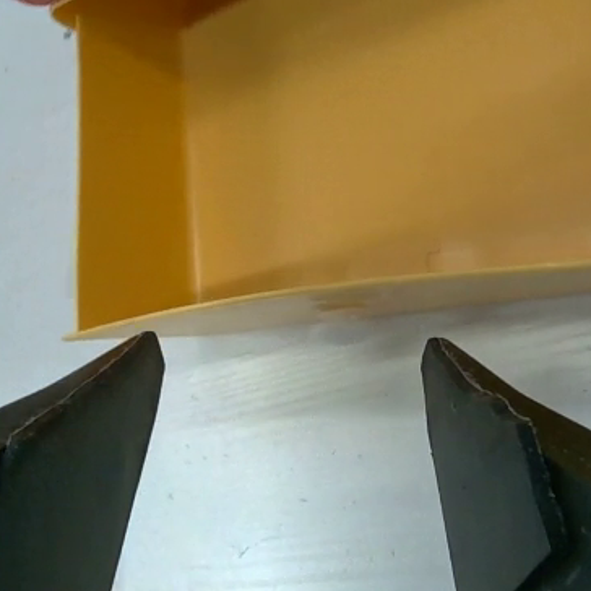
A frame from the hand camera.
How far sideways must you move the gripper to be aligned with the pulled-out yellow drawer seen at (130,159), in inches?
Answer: Maybe 2.6in left.
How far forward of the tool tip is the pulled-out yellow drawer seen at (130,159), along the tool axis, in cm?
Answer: 11.0cm from the fingertips.
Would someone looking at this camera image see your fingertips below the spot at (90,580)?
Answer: No.
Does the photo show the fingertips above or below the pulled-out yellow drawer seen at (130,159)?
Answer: In the photo, the fingertips are below the pulled-out yellow drawer seen at (130,159).
